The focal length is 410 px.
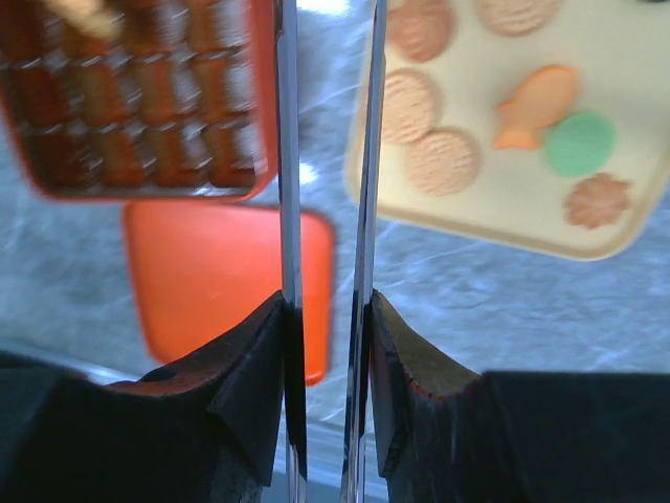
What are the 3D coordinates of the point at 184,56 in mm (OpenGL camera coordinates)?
(-111, 136, -287)

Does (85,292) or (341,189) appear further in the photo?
(85,292)

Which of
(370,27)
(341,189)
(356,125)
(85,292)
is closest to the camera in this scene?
(370,27)

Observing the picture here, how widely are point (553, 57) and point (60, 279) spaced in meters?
0.468

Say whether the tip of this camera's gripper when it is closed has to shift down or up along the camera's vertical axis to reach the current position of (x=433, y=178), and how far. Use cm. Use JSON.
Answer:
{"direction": "up", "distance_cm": 7.0}

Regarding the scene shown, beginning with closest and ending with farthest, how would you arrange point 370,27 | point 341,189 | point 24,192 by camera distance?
point 370,27 < point 341,189 < point 24,192

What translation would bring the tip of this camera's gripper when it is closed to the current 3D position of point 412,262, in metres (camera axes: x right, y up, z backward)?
(0.065, 0.007, -0.199)

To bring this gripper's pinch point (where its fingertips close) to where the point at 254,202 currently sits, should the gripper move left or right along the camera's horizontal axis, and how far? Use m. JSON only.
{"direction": "left", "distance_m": 0.067}

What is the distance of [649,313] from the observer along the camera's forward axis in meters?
0.341

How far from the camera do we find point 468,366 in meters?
0.388

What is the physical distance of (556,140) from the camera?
0.282 metres

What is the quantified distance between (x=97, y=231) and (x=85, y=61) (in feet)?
0.499

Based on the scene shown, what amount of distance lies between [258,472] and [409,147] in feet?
0.862

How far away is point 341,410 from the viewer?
1.427 ft

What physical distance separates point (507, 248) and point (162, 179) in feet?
0.894

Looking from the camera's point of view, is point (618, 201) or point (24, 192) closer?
point (618, 201)

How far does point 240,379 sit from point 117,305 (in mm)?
397

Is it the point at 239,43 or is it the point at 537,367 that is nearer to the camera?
the point at 239,43

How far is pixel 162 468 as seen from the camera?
4.5 centimetres

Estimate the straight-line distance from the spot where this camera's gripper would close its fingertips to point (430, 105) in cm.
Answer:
18.6

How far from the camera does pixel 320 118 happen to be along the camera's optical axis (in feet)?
1.001

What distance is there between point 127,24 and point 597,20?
301 mm

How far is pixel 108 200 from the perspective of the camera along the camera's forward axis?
0.297 metres

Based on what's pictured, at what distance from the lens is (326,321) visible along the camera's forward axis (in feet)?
1.250

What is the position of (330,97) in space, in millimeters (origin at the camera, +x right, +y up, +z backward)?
(-9, 110, -298)

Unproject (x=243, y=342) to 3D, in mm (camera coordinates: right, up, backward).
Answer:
(-23, -22, -96)

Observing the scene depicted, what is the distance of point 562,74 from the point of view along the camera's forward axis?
10.14 inches
